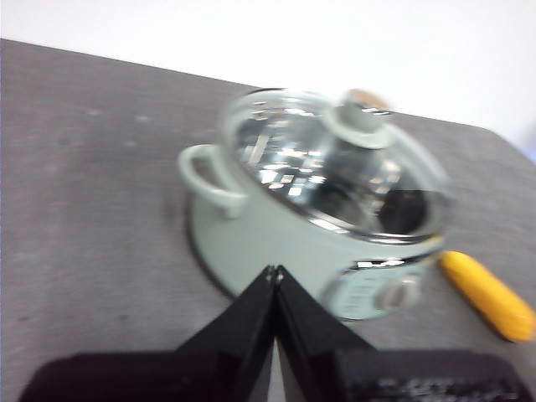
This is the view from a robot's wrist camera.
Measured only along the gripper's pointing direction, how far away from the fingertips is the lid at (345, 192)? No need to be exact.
The lid at (345, 192): 33 centimetres.
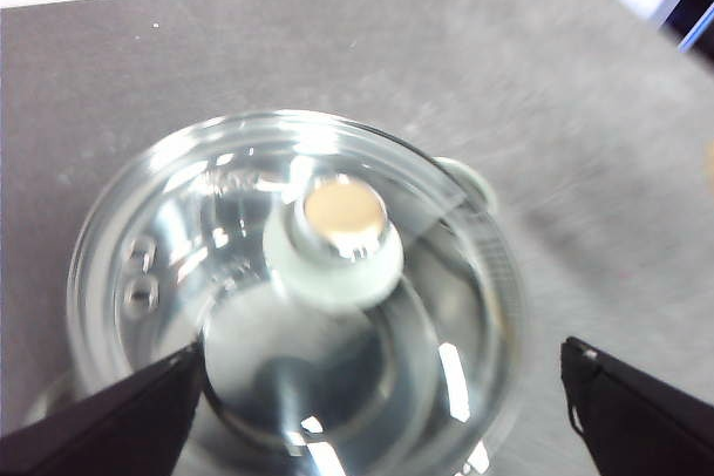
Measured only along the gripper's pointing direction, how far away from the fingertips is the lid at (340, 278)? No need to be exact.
The lid at (340, 278): 12 centimetres.
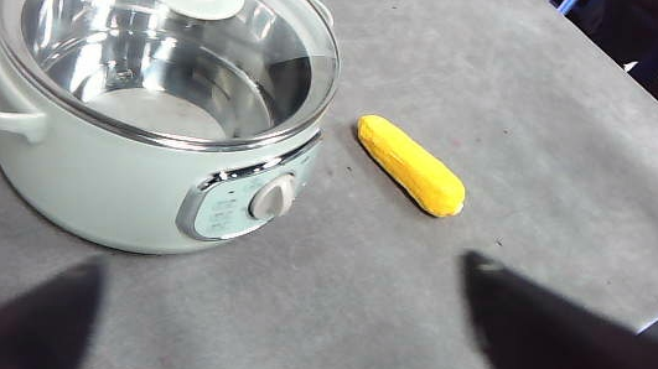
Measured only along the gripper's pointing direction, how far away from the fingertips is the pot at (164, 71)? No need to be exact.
The pot at (164, 71): 39 centimetres.
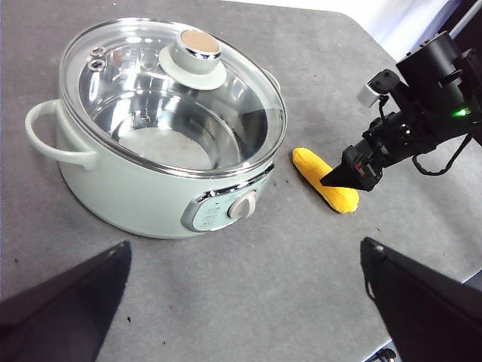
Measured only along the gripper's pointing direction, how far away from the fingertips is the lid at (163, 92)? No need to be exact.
The lid at (163, 92): 35 centimetres.
